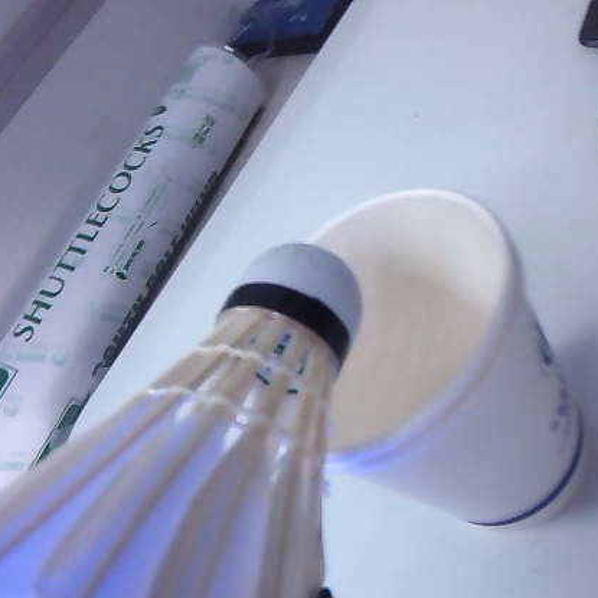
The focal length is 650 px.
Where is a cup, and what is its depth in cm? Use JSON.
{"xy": [480, 391], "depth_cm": 13.4}
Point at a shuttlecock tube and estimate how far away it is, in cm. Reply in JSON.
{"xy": [121, 245], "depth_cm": 47.4}
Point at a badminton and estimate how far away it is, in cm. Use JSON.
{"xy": [185, 541], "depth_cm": 7.6}
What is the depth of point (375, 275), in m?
0.17
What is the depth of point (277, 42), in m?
0.58
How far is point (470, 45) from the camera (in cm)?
34.7
